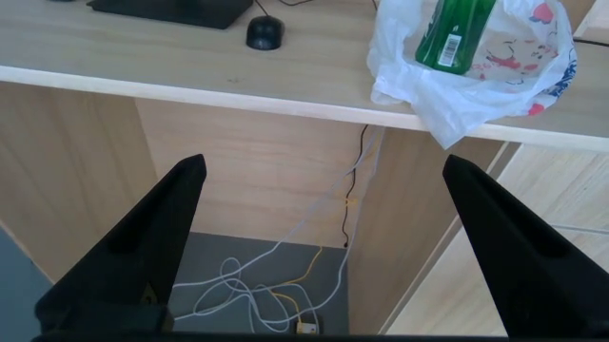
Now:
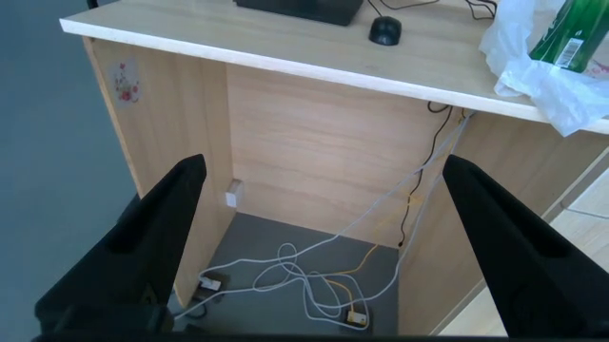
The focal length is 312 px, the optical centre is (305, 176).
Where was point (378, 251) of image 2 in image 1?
[324, 253]
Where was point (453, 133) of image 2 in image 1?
[377, 132]
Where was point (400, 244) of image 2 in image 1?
[345, 245]
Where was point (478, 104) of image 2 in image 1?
[353, 116]
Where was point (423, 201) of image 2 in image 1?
[362, 201]
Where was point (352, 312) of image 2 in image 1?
[300, 323]
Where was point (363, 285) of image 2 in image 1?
[311, 293]
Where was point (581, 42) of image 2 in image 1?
[460, 38]
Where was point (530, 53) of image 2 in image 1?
[413, 52]
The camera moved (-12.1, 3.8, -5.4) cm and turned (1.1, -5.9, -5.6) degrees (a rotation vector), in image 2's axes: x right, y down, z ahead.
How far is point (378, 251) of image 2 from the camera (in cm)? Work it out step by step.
In image 1: (324, 253)
Lens distortion: small
Without the rotation = (324, 253) rotated by (-1.1, 5.9, 5.6) degrees = (349, 263)
Disparity in x = 349 - 378 = -29 px
Pixels from centre = 349 - 305 = 44 px
Depth = (focal length * move right - pixels from centre * move ahead) / disparity = (312 * (-12.1) - 44 * (-5.4)) / (-29) = (-3775.2 - (-237.6)) / (-29) = -3537.6 / (-29) = 122.0 cm
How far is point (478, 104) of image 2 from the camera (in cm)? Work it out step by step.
In image 1: (353, 116)
Lens distortion: small
Without the rotation = (353, 116) rotated by (-1.1, 5.9, 5.6) degrees = (392, 128)
Disparity in x = 392 - 478 = -86 px
Pixels from centre = 392 - 305 = 87 px
Depth = (focal length * move right - pixels from centre * move ahead) / disparity = (312 * (-12.1) - 87 * (-5.4)) / (-86) = (-3775.2 - (-469.8)) / (-86) = -3305.4 / (-86) = 38.4 cm
